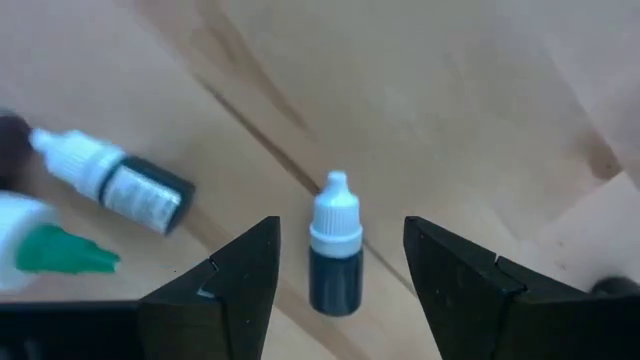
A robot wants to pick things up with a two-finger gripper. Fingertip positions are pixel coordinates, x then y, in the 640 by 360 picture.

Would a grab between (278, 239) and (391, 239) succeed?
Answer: Yes

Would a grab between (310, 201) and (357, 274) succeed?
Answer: No

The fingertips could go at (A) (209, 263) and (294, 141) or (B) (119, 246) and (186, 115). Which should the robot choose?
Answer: B

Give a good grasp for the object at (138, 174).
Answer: [[100, 210], [134, 120]]

